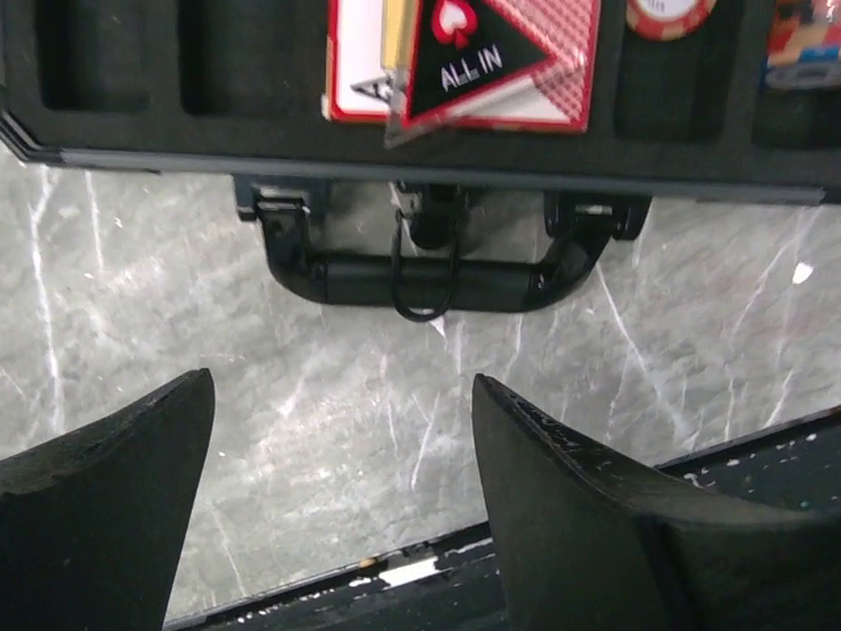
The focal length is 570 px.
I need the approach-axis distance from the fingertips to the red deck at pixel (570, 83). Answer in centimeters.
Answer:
about 10.4 cm
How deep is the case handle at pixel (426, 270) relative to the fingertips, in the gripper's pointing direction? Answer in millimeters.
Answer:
about 91 mm
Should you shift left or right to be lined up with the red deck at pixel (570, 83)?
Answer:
right
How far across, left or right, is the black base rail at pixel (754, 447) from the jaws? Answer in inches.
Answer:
8.1 in to the right
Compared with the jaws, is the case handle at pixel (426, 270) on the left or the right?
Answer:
right
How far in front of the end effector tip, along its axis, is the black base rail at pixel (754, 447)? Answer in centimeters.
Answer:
about 5.2 cm
